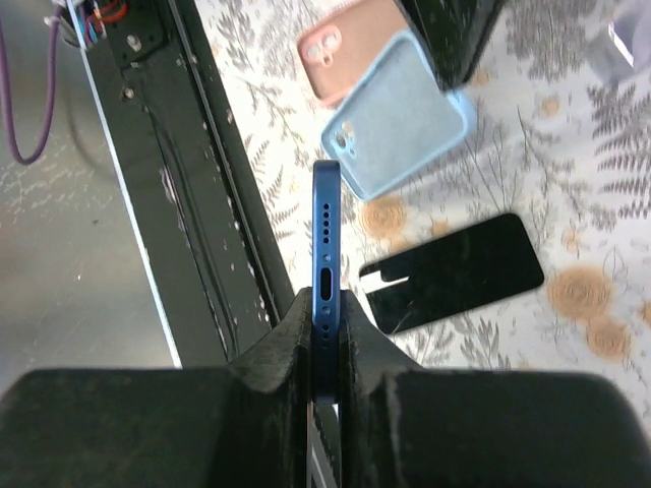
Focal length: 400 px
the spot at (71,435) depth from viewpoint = 3.1 cm
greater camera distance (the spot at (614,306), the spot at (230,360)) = the spot at (230,360)
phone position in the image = (326,239)
